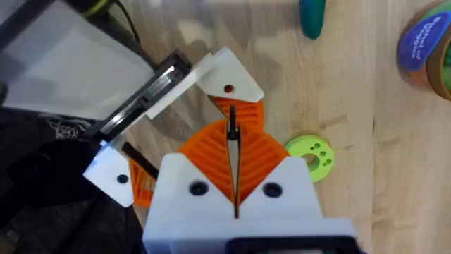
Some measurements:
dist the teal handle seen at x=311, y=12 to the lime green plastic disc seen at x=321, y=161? 23.5 centimeters.
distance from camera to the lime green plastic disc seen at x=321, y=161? 43.2 centimeters.
